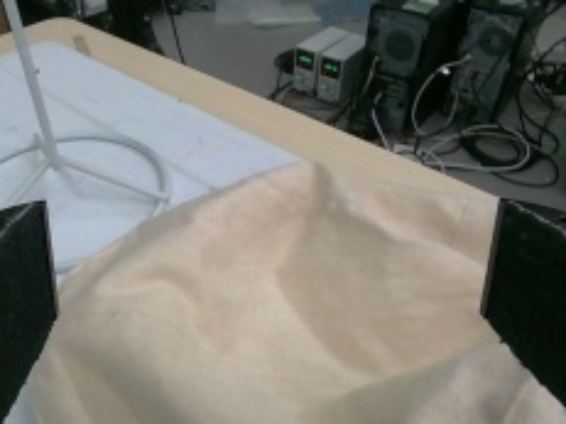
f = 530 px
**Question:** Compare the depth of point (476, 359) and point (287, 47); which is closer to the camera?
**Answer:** point (476, 359)

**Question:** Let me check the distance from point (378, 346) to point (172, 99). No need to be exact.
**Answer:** about 267 mm

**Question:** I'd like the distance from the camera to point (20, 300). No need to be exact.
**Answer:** about 81 mm

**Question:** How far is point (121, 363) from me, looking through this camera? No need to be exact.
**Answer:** about 187 mm

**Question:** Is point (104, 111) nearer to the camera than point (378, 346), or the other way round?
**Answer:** point (378, 346)

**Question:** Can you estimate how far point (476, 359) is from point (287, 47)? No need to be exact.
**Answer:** about 2038 mm

